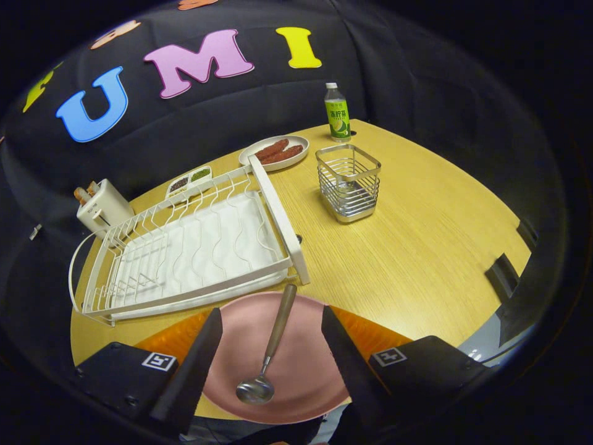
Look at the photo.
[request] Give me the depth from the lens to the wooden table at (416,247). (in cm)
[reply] 24.9 cm.
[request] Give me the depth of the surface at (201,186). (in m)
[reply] 0.336 m.
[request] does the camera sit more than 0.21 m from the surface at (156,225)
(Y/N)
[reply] Y.
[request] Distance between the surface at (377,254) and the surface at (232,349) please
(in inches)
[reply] 9.0 in.
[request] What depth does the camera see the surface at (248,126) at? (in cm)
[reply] 64.9 cm.
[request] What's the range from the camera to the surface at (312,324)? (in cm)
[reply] 19.5 cm.
